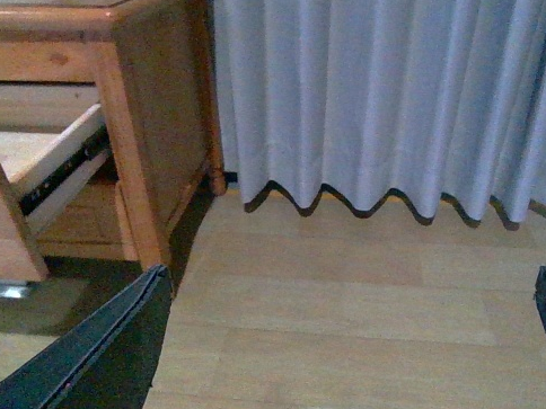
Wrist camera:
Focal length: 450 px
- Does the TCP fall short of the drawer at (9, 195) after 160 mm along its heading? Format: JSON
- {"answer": true}
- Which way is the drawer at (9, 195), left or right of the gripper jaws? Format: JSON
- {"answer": "left"}
